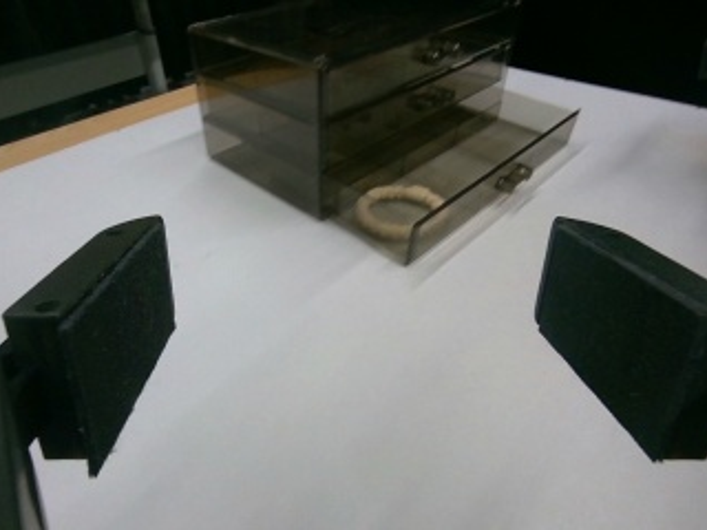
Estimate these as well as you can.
Is it the point at (447, 449) or the point at (670, 338) that's closer to the camera? The point at (670, 338) is nearer.
If I drew a straight line from the point at (255, 228) to the point at (692, 444), how long would it be, in millimetres? Roughly is fine. ~277 mm
Quick one: the point at (440, 416) or the point at (82, 197), which is farther out from the camera? The point at (82, 197) is further away.
Which sits further from the lens, the point at (255, 228) or the point at (692, 444)? Looks like the point at (255, 228).
What's the camera's distance to the point at (449, 29), in millimetres? Roughly is fine. Looks like 337 mm.
